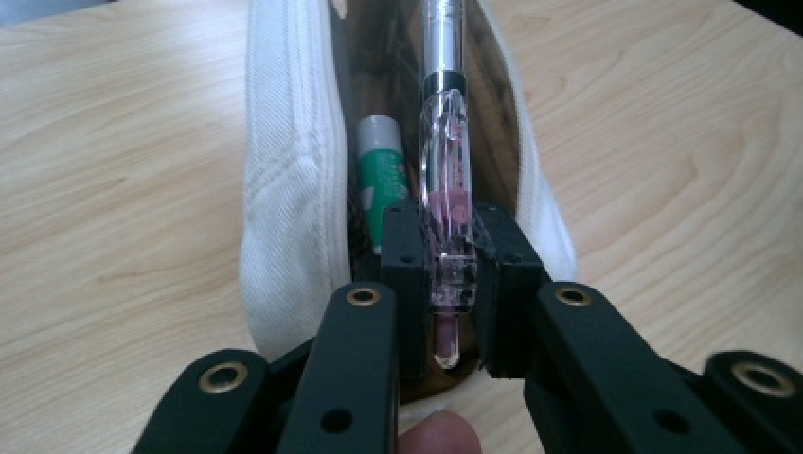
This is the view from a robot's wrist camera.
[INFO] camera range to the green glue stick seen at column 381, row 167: 21 cm.
